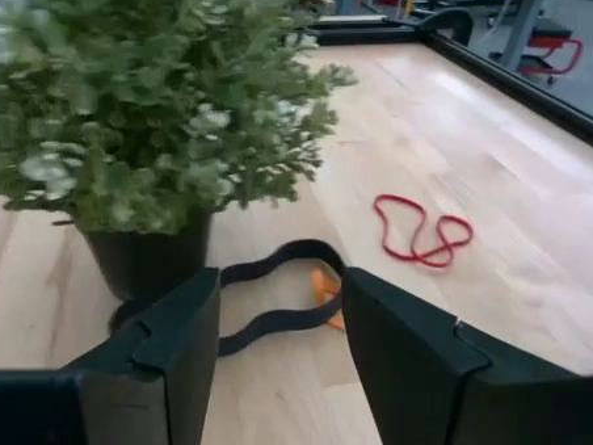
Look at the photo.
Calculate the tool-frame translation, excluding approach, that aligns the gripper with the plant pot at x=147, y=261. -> Left by 6.0 centimetres; down by 5.1 centimetres.
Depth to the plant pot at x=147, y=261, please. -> 23.0 centimetres.
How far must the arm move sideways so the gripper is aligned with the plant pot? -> Left by 6.0 centimetres.
